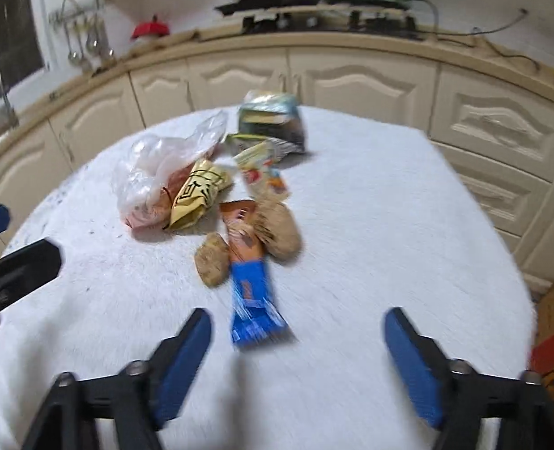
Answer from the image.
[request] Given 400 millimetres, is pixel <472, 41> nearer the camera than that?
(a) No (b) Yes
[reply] a
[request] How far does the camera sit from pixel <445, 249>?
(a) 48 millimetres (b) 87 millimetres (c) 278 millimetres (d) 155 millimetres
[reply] d
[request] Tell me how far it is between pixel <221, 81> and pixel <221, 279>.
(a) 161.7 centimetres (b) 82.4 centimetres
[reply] b
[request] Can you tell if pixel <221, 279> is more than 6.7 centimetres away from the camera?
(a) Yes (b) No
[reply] a
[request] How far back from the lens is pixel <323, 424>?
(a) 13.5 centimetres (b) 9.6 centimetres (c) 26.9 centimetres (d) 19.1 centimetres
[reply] b
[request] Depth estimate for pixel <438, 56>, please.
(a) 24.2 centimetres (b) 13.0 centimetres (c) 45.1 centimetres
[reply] c
